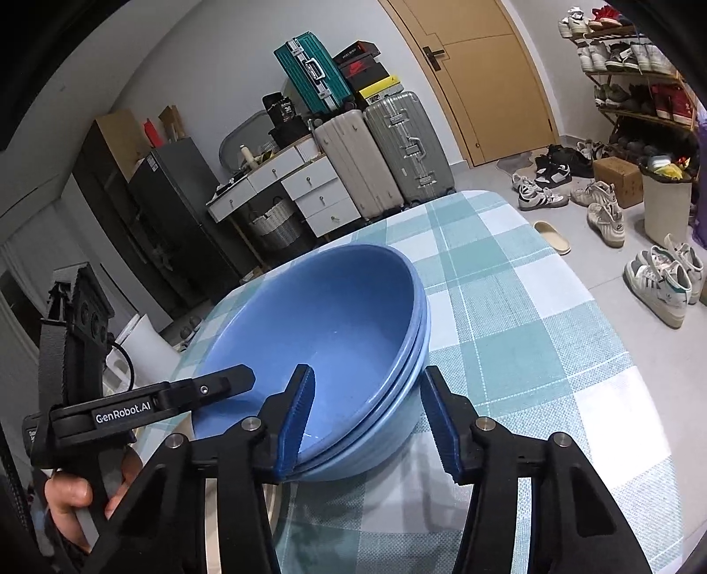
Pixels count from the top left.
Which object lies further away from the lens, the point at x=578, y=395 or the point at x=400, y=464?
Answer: The point at x=400, y=464.
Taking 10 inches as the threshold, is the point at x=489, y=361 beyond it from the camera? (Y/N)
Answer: N.
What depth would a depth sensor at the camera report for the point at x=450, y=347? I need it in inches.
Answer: Approximately 9.2 inches.
